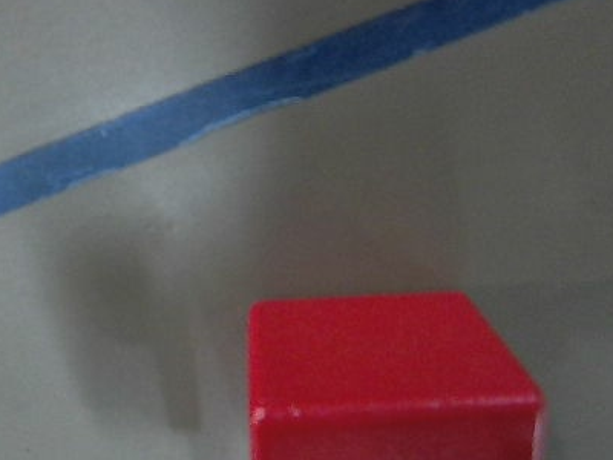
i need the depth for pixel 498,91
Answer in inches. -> 5.9 in
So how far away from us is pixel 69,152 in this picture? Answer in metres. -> 0.146 m
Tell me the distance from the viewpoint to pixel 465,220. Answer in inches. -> 6.2 in
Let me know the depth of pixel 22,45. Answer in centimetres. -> 14.0 cm
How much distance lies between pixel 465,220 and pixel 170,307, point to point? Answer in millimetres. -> 68 mm
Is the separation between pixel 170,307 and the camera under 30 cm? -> yes
